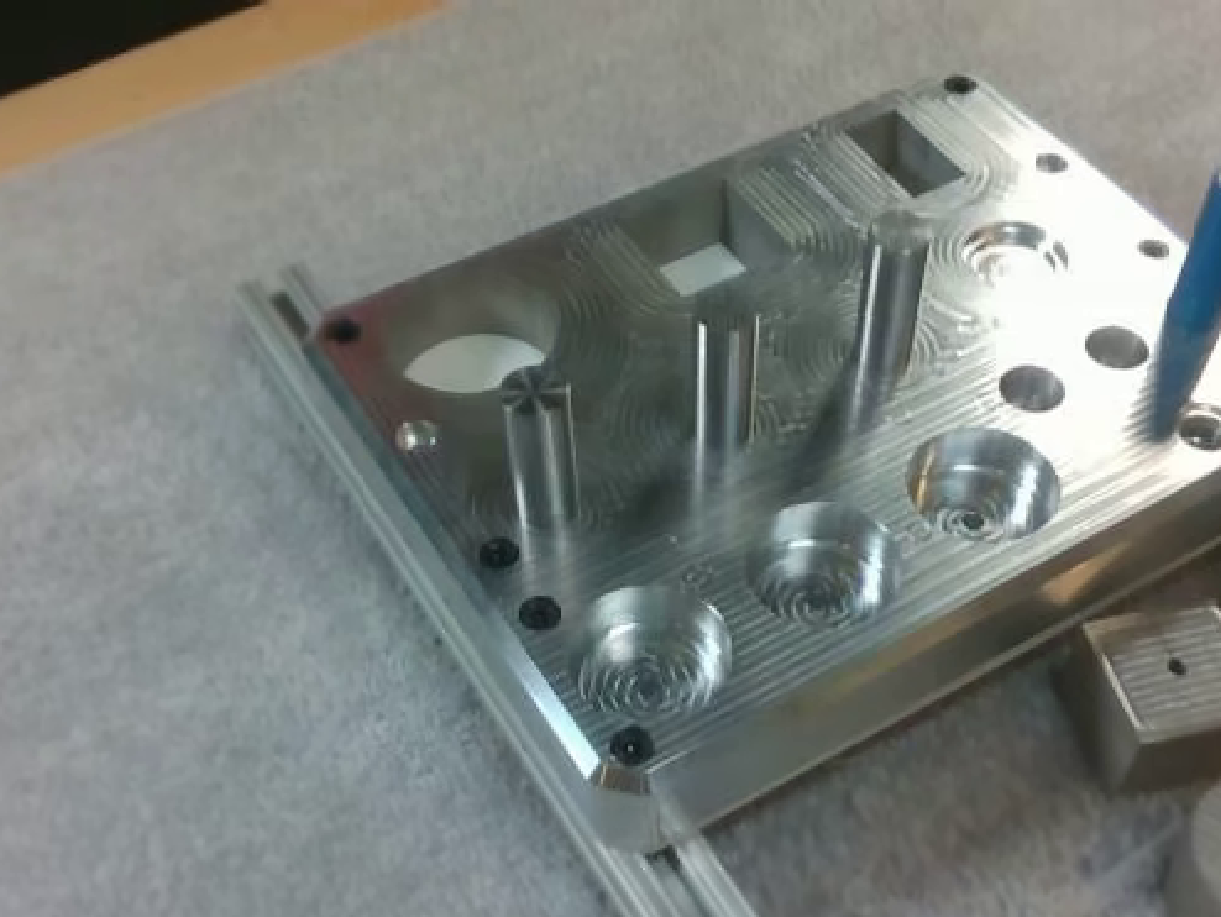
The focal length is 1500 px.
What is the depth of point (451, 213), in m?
0.524
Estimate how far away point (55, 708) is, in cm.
40.5
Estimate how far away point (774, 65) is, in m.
0.579
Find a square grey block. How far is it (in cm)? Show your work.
Location: (1170, 705)
Edge pixels: (1128, 613), (1202, 777)
Size in pixels = sqrt((1202 - 1128)^2 + (777 - 613)^2) = 180 px
Actual size ≈ 4.6 cm
Distance = focal length * actual size / size in pixels = 1500 * 4.6 / 180 = 38.3 cm
